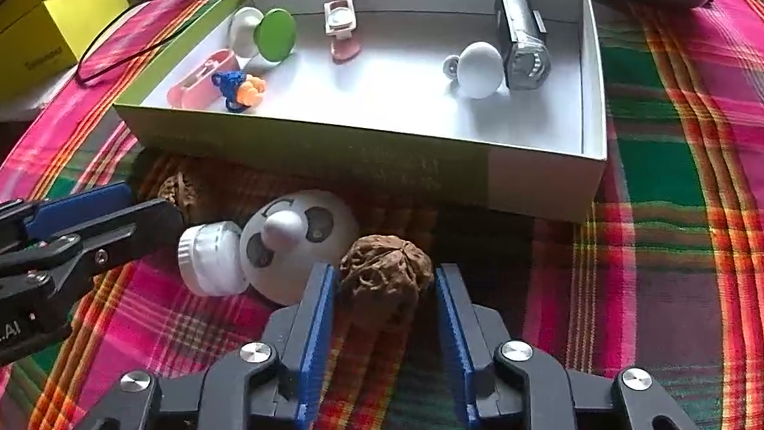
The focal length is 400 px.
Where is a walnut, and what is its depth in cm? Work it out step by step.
Location: (387, 270)
Edge pixels: (350, 320), (409, 241)
Size in the image = sqrt((409 - 350)^2 + (320 - 241)^2) = 99 px
Actual size ≈ 2.9 cm
Depth = focal length * actual size / size in the image = 400 * 2.9 / 99 = 11.7 cm
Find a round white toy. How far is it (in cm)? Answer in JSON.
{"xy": [297, 239], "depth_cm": 13.2}
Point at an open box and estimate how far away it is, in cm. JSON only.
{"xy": [358, 152], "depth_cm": 14.7}
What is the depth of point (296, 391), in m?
0.070
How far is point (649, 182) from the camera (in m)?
0.138
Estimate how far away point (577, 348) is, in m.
0.108
